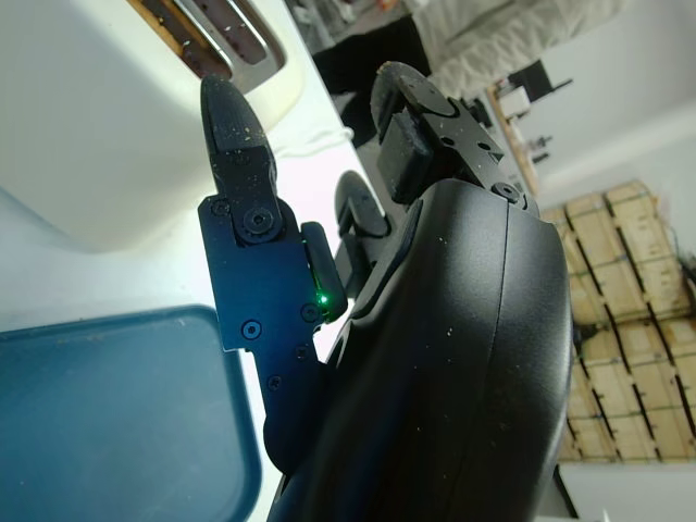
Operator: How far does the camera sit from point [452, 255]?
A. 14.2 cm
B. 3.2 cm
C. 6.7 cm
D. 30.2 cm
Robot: C
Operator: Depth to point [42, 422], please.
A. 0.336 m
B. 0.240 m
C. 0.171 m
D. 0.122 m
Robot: C
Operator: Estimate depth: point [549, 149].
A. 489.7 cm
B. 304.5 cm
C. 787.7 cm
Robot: B
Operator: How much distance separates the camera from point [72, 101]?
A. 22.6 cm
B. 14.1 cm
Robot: B
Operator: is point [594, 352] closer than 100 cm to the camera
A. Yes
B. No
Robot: B
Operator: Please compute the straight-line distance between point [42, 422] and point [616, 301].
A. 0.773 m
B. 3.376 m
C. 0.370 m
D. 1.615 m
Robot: B
